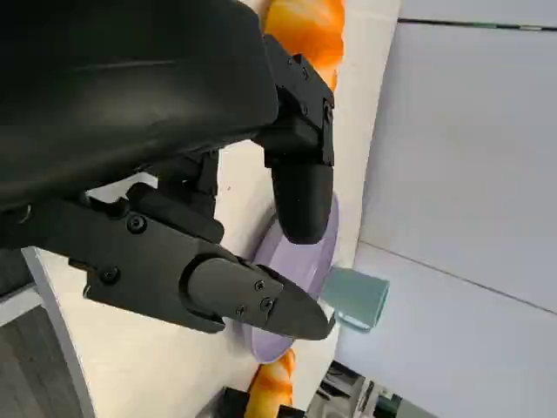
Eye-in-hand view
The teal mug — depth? 0.55 metres
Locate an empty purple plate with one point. <300, 258>
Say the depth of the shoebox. Not found
